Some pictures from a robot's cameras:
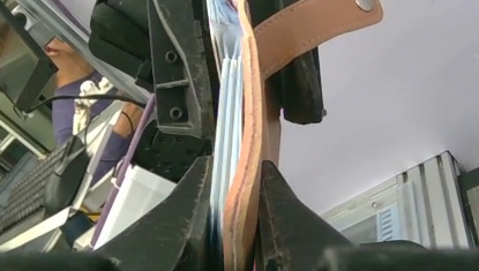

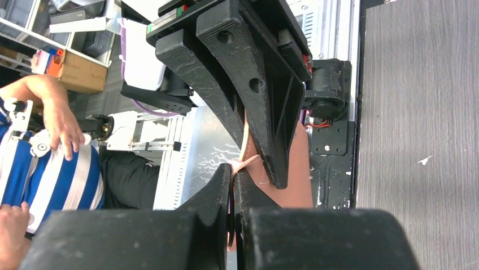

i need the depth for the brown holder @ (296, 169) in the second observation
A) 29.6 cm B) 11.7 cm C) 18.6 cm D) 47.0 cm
C) 18.6 cm
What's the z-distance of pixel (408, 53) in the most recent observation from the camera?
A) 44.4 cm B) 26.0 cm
A) 44.4 cm
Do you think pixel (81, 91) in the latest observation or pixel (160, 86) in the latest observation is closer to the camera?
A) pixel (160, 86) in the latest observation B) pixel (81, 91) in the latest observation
A) pixel (160, 86) in the latest observation
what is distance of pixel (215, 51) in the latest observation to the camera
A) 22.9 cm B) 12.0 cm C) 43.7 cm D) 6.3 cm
B) 12.0 cm
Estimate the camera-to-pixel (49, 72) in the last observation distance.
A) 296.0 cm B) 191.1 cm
A) 296.0 cm
